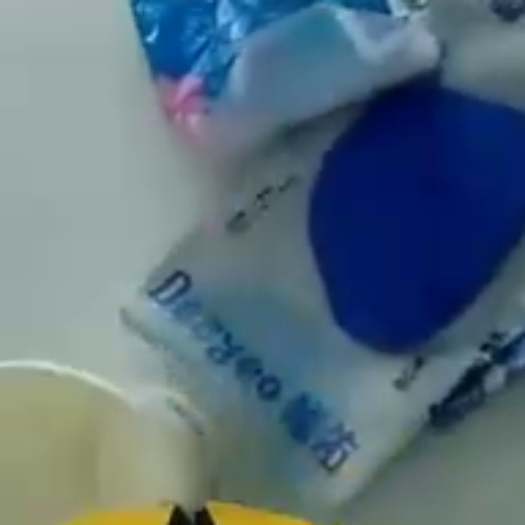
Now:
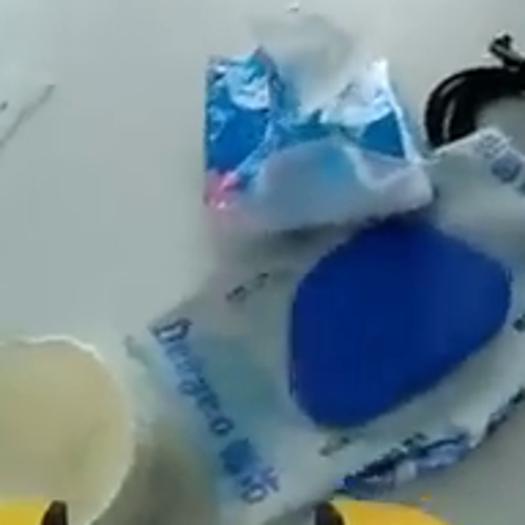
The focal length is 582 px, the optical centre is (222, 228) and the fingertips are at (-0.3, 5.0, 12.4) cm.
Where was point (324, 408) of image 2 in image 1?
[383, 332]
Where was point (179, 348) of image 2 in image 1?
[188, 306]
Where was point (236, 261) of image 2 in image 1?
[227, 181]
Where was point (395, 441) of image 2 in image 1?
[472, 349]
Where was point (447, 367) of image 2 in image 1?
[505, 248]
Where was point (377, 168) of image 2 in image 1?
[373, 29]
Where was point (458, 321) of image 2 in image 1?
[503, 191]
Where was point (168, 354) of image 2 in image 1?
[177, 317]
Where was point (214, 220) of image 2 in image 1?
[186, 138]
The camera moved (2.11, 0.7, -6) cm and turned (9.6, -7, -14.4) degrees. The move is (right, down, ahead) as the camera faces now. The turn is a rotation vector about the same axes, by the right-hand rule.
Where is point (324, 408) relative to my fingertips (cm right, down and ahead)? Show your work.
In image 1: (383, 332)
Lens distortion: small
With the camera's turn undone = (383, 332) rotated by (-9.6, 7, 14.4) degrees = (425, 493)
Parallax in x = 425 - 324 = 101 px
Pixels from centre = 425 - 222 = 203 px
Depth = (focal length * move right - pixels from centre * move ahead) / parallax = (582 * 2.11 - 203 * (-6)) / 101 = (1228.02 - (-1218)) / 101 = 2446.02 / 101 = 24.2 cm
Right of the camera ≈ 4.4 cm
Down from the camera ≈ 7.9 cm
From the fingertips = (right, down, depth) - fingertips = (4.4, 7.9, 24.2) - (-0.3, 5.0, 12.4) = (4.7, 2.9, 11.8) cm
Between the fingers? no
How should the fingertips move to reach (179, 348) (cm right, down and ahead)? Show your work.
In image 1: (188, 306)
Lens distortion: small
With the camera's turn undone = (188, 306) rotated by (-9.6, 7, 14.4) degrees = (227, 405)
Parallax in y = 405 - 348 = 57 px
Pixels from centre = 405 - 228 = 177 px
Depth = (focal length * move down - pixels from centre * move ahead) / parallax = (582 * 0.7 - 177 * (-6)) / 57 = (407.4 - (-1062)) / 57 = 1469.4 / 57 = 25.8 cm
Right of the camera = (x - centre x) * depth / focal length = (179 - 222) * 25.8 / 582 = -1.9 cm
Down from the camera = (y - centre y) * depth / focal length = (348 - 228) * 25.8 / 582 = 5.3 cm
From the fingertips = (right, down, depth) - fingertips = (-1.9, 5.3, 25.8) - (-0.3, 5.0, 12.4) = (-1.6, 0.3, 13.4) cm
Between the fingers? no
